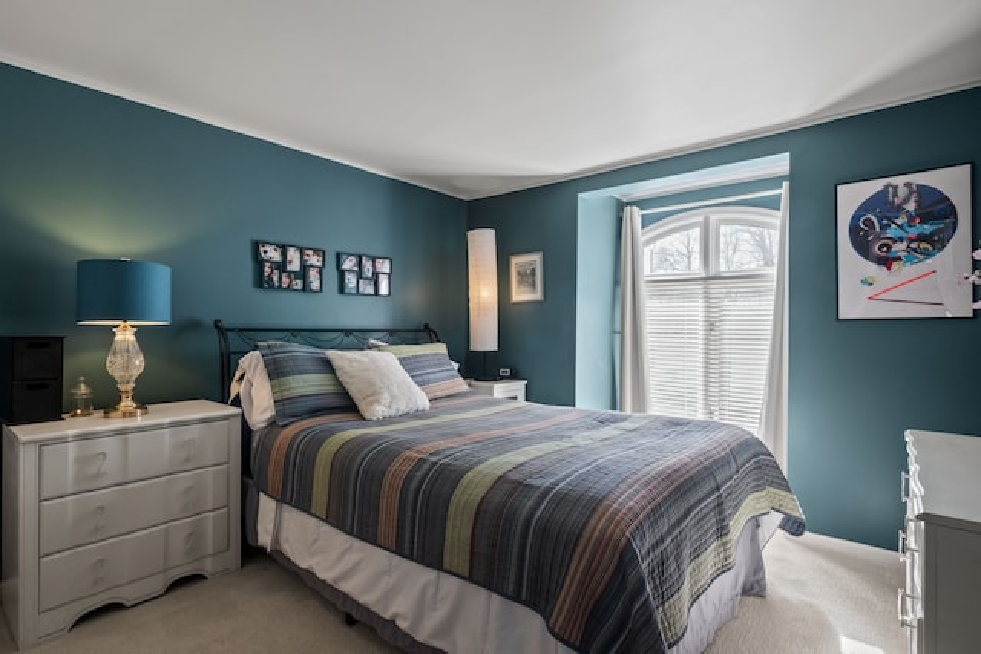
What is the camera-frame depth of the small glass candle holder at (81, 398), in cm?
236.9
